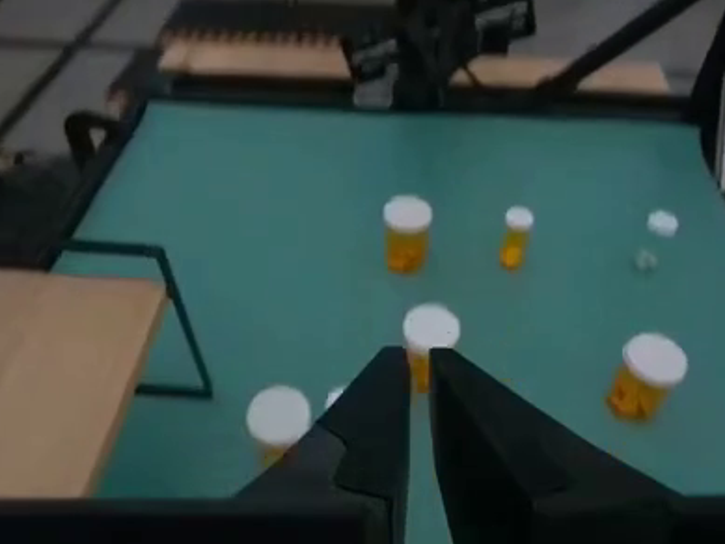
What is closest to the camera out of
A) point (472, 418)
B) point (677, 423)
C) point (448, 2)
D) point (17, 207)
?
point (472, 418)

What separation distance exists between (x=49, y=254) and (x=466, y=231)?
43.1 centimetres

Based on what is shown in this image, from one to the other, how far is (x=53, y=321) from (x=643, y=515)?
40.4 cm

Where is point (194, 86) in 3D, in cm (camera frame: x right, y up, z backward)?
(-22.9, 25.4, -82.4)

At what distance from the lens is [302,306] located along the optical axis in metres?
0.58

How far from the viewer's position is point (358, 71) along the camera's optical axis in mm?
614

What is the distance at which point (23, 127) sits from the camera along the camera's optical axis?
7.479 ft

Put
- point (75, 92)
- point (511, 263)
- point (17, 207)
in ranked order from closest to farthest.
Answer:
point (511, 263) < point (17, 207) < point (75, 92)

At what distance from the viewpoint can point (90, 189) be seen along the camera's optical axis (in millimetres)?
681

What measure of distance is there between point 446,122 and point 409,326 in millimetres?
387

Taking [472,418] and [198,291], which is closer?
[472,418]

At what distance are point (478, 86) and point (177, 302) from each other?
1.821 ft

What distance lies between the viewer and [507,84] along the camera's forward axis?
32.13 inches

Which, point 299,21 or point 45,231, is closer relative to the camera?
point 45,231

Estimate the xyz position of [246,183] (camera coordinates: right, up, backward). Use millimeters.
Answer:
(-133, 102, -698)

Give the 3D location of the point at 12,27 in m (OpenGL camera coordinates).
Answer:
(-1.670, 1.168, -2.852)

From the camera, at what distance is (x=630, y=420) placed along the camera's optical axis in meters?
0.49

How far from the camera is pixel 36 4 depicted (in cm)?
301.0

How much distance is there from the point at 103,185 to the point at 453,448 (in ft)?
2.30

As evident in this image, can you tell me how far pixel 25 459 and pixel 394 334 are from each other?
1.040ft

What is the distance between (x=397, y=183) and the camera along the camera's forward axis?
695 mm

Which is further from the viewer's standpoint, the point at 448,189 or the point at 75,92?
the point at 75,92

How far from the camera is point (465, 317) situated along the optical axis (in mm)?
565
